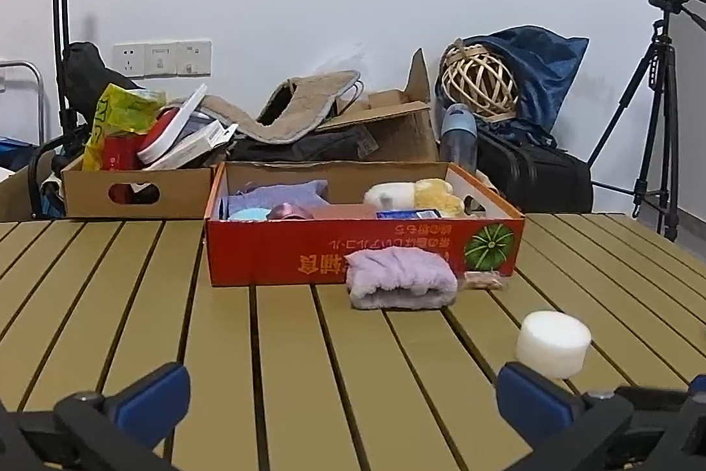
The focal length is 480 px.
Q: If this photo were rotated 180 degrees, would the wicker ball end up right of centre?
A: no
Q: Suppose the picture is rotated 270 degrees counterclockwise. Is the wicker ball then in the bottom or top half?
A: bottom
